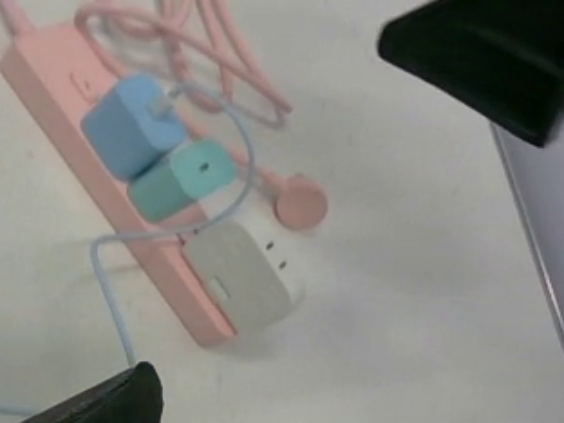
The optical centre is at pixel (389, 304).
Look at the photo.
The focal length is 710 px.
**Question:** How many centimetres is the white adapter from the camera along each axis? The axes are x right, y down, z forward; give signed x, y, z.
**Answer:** (-8.4, -2.7, 39.0)

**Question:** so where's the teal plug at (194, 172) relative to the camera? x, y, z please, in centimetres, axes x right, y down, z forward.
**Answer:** (-10.6, -7.1, 38.3)

